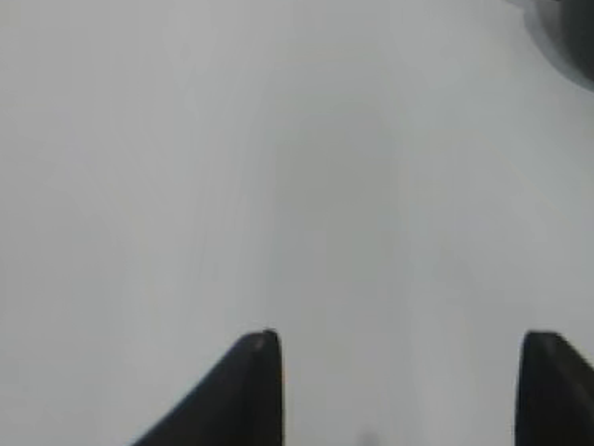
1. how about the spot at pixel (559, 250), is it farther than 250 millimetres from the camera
yes
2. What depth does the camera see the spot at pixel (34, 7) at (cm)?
52.0 centimetres
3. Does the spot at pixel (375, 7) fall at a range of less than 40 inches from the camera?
yes
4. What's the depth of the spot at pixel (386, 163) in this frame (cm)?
37.9 centimetres
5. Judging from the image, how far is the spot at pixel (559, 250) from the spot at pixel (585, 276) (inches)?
0.6 inches
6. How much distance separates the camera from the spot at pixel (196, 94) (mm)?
437 millimetres
